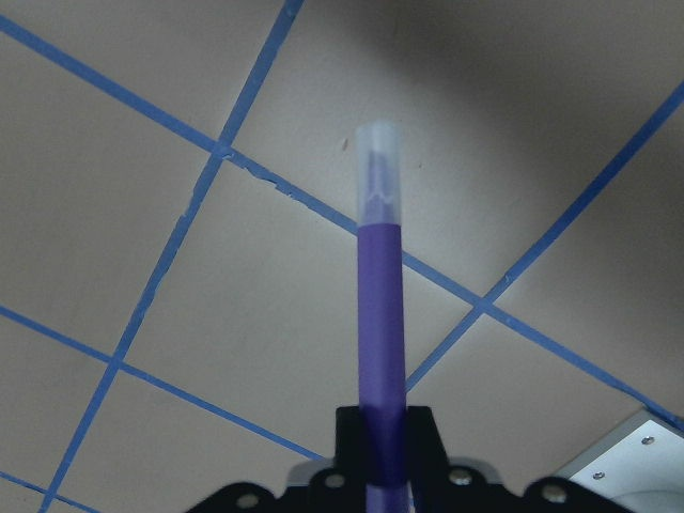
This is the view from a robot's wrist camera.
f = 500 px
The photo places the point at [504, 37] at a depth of 0.308m.
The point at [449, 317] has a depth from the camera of 0.413m.
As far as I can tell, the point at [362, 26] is 0.310m from the camera.
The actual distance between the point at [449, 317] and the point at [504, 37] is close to 0.215m.
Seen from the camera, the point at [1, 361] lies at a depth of 0.473m.
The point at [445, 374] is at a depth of 0.443m.
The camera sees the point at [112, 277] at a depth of 0.416m.
